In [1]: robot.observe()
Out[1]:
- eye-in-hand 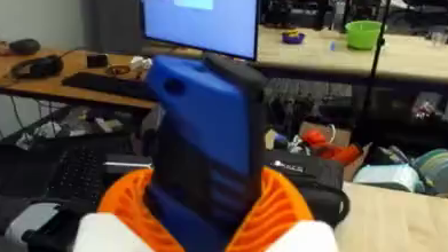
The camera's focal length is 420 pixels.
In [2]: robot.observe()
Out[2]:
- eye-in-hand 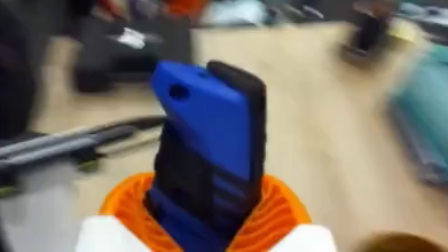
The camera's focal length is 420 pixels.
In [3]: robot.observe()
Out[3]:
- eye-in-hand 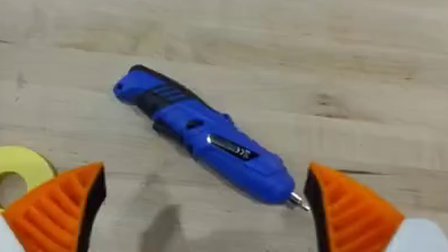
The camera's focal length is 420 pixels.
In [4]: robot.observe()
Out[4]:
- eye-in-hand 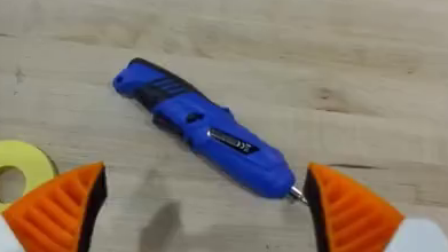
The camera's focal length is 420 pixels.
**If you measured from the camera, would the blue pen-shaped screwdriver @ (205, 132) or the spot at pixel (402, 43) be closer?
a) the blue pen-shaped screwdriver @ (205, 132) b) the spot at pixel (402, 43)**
a

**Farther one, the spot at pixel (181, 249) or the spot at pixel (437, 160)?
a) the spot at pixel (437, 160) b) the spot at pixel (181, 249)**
a

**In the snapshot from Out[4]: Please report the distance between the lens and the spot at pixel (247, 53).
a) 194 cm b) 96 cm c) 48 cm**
c

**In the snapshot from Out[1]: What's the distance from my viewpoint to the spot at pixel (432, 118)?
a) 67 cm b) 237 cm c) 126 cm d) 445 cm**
b

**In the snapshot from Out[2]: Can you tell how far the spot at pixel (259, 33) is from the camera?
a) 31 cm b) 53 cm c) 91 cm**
c

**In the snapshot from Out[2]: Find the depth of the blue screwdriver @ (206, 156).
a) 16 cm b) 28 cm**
a

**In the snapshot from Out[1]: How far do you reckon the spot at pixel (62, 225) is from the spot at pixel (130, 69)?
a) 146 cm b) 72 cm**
a

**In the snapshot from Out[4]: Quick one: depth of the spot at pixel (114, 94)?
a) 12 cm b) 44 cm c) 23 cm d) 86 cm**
b

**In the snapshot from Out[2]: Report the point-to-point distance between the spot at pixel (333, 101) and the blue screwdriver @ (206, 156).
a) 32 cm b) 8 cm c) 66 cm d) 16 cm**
c

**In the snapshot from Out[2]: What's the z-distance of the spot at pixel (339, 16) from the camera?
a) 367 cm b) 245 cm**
b

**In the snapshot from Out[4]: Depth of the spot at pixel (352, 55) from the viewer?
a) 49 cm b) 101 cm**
a

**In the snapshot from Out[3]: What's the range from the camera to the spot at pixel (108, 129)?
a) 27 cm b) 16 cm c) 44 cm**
c

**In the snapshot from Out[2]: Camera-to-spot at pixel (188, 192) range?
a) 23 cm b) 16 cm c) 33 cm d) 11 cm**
b

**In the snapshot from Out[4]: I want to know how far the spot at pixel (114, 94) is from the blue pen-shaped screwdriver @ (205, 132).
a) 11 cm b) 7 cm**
a

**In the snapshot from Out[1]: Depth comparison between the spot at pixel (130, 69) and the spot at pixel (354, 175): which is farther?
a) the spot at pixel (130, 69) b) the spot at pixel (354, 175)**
a

